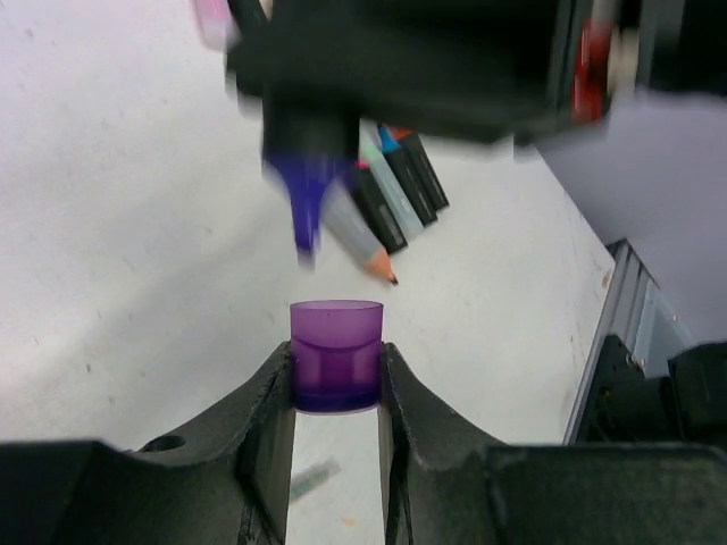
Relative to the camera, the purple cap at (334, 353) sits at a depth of 12.5 cm.
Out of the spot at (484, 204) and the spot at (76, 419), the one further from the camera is the spot at (484, 204).
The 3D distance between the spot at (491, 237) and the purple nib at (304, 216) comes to 36.2 cm.
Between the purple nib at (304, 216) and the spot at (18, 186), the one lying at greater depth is the spot at (18, 186).
